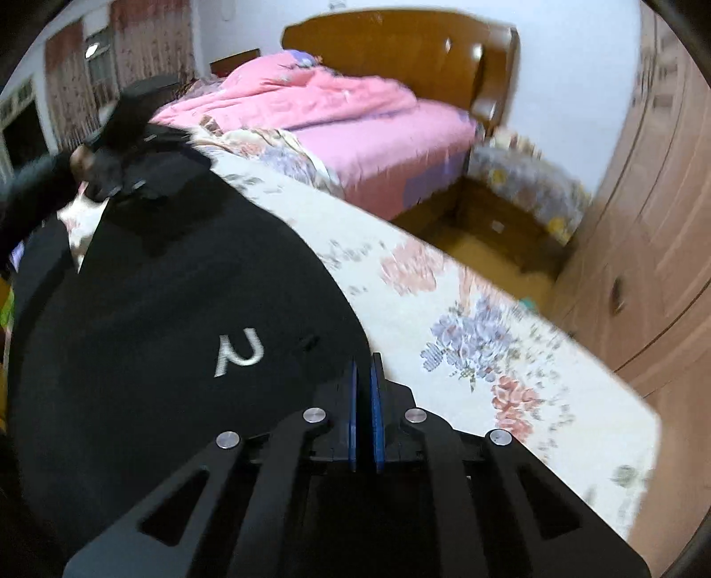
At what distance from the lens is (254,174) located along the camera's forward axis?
340mm

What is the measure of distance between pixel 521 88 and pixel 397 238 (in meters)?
1.415

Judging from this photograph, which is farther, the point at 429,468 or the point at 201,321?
the point at 201,321

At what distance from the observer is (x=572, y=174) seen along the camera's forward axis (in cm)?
95.2

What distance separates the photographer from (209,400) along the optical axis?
140mm

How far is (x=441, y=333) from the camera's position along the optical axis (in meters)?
0.186

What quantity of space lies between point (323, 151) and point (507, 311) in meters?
0.605

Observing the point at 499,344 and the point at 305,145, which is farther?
the point at 305,145

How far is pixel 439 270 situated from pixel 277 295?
0.130 metres

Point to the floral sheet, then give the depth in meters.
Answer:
(489, 347), 0.177 meters

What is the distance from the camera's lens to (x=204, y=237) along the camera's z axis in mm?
235

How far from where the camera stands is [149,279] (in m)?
0.195

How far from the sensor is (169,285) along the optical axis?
0.631 feet

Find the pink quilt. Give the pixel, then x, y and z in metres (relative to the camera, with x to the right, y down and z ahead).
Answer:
[333,116], at (-0.077, -0.612, 0.791)

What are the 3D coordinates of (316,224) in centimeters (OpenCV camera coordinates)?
(-3.9, -7.0, 26.1)

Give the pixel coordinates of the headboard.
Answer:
(400, 49)

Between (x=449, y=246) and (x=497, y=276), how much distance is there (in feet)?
0.876

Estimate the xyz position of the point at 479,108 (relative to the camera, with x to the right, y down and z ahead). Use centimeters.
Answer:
(60.4, -91.9, 101.8)

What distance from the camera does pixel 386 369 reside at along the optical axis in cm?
17.1

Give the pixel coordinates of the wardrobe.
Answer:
[658, 222]

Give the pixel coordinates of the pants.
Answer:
(178, 334)

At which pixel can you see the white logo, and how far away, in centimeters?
(257, 353), 16.1 centimeters

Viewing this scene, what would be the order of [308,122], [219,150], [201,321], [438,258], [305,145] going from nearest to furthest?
1. [201,321]
2. [438,258]
3. [219,150]
4. [305,145]
5. [308,122]
